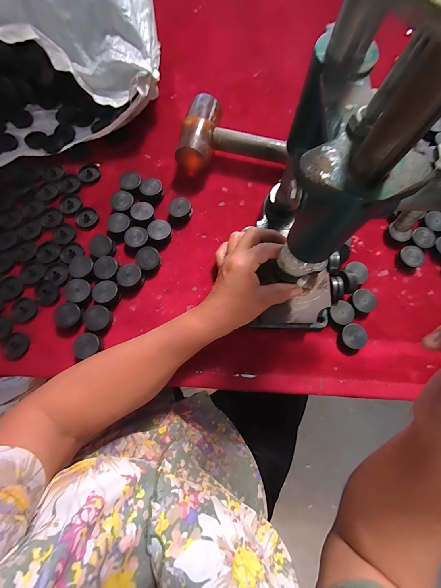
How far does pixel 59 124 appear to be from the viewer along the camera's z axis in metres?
0.40

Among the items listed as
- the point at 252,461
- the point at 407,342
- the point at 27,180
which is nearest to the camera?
the point at 407,342

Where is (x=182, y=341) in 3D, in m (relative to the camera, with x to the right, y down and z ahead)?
(-0.041, 0.052, 0.272)

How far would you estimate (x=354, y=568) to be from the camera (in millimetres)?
255

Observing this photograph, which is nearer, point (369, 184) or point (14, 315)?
point (369, 184)

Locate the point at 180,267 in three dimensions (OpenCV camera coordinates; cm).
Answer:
(-5.9, -3.8, 36.2)

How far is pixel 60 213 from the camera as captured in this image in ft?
1.22

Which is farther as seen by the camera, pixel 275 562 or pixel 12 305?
pixel 12 305

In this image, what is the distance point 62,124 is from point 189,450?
53.8 cm

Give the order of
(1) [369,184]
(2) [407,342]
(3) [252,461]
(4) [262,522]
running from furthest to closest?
(3) [252,461] → (2) [407,342] → (4) [262,522] → (1) [369,184]

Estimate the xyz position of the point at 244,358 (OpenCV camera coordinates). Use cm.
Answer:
(3.1, 8.6, 33.1)

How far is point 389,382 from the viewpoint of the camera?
325mm

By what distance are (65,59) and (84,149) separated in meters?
0.10

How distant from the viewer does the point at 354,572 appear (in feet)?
0.83

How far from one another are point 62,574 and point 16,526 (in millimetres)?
56

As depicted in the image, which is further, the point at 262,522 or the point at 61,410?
the point at 262,522

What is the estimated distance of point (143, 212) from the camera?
0.36m

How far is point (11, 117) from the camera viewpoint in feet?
1.33

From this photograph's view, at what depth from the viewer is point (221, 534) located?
0.23m

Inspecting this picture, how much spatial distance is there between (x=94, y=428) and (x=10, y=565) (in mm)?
117

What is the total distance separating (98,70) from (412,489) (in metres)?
0.61

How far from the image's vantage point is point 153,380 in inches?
10.91

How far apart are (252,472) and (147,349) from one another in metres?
0.29
